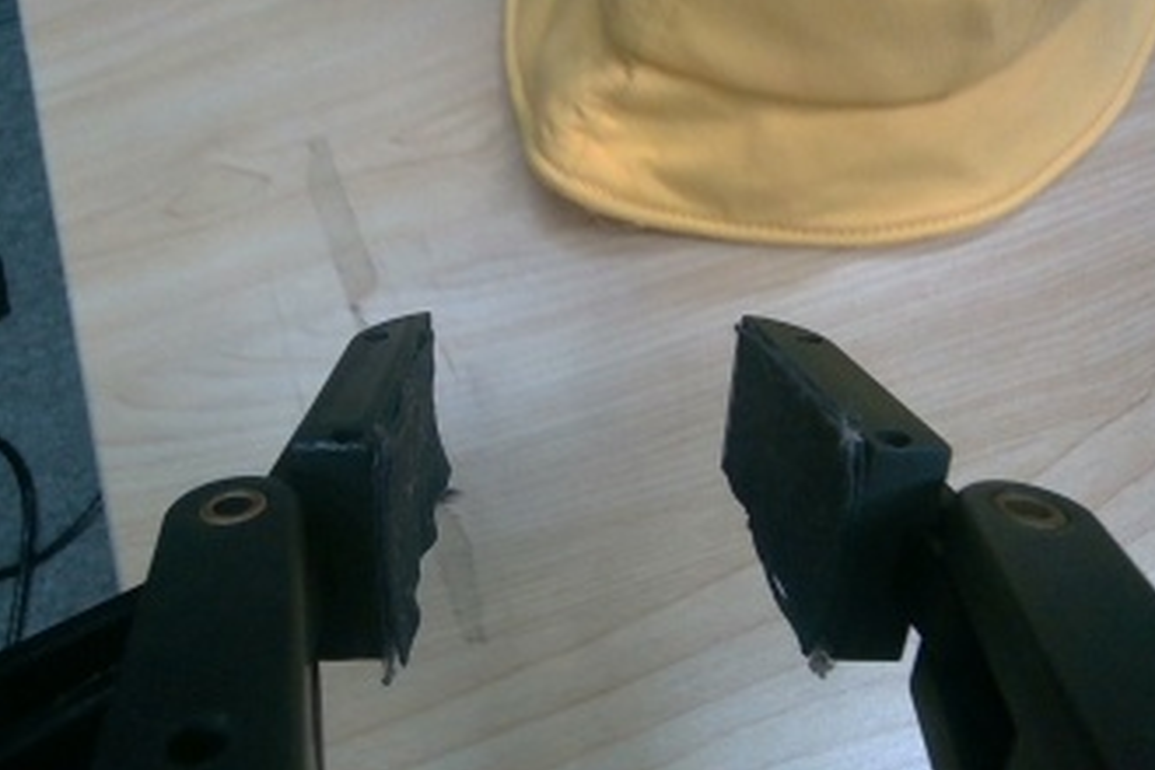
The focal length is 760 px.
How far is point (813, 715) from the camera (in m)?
0.172
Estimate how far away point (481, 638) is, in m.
0.182
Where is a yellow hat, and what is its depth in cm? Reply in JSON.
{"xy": [827, 89], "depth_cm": 17.2}
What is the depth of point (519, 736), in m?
0.175
